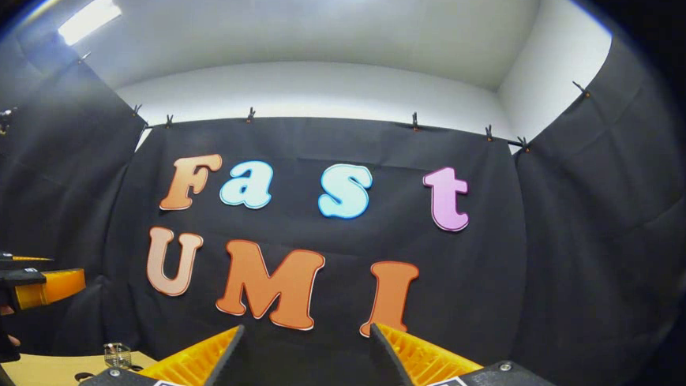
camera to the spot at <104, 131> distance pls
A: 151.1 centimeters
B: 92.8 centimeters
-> B
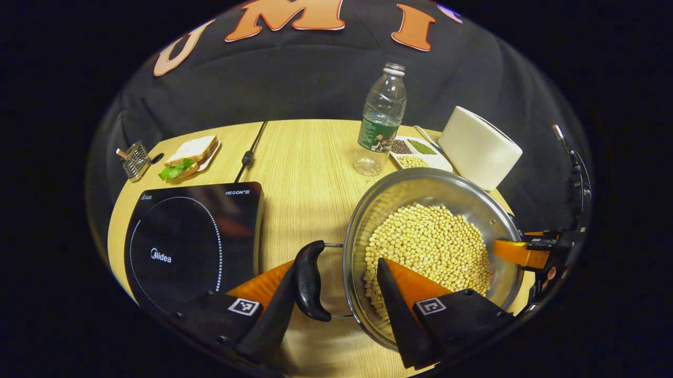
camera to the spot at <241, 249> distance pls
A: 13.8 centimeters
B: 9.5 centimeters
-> A
